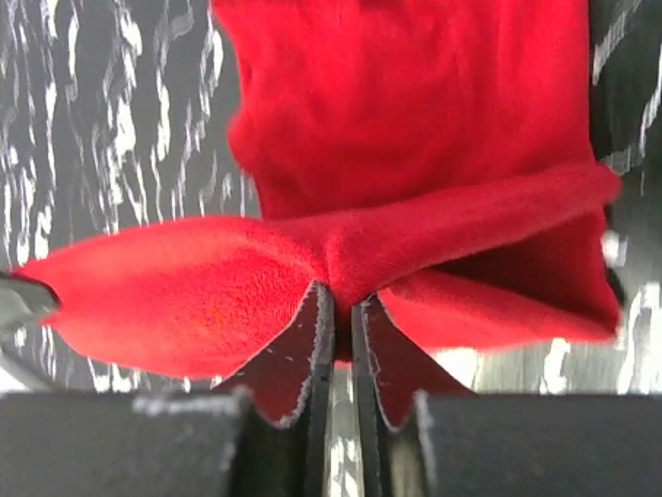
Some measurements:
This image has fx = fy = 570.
Q: is pixel (28, 236) behind pixel (295, 177) depth-wise
Write 1 for yes and 0 for no.
A: 1
Q: I need to know if pixel (560, 115) is closer than 10 centimetres to the camera. Write 1 for yes and 0 for no.
A: 0
Q: Let me know the depth of pixel (131, 121). Answer in centimetres. Answer in a sentence.
A: That's 50.0 centimetres.
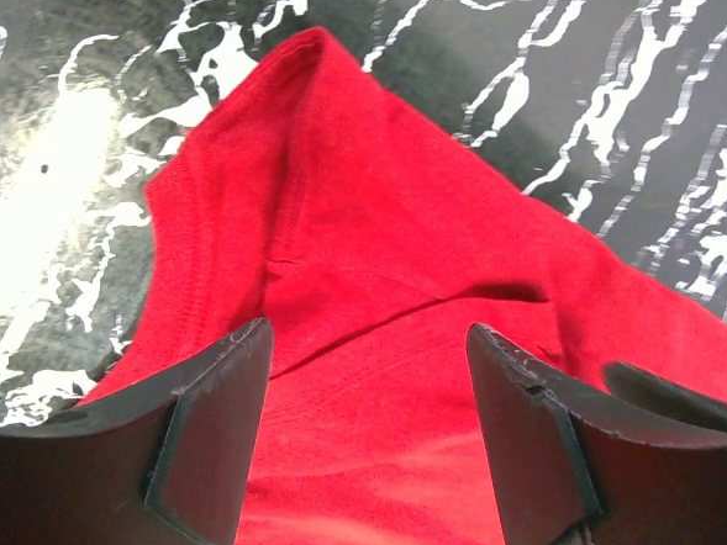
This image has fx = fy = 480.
Q: is pixel (672, 349) behind pixel (251, 493) depth-wise
Write 1 for yes and 0 for no.
A: 1
Q: I need to know if pixel (122, 356) is closer than 9.4 centimetres to the camera. Write 1 for yes and 0 for no.
A: 0
Q: Let me know the depth of pixel (620, 392). Answer in centimetres. Answer in a sentence.
A: That's 22.1 centimetres.
